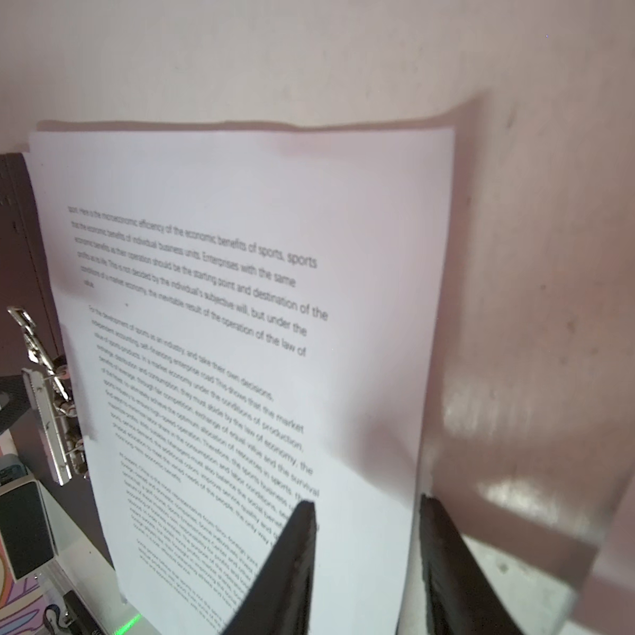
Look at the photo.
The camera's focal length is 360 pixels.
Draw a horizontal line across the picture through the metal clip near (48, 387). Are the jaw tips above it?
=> no
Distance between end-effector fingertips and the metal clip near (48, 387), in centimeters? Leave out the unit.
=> 20.9
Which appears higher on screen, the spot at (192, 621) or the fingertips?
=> the fingertips
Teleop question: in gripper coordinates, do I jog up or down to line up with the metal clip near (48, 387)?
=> down
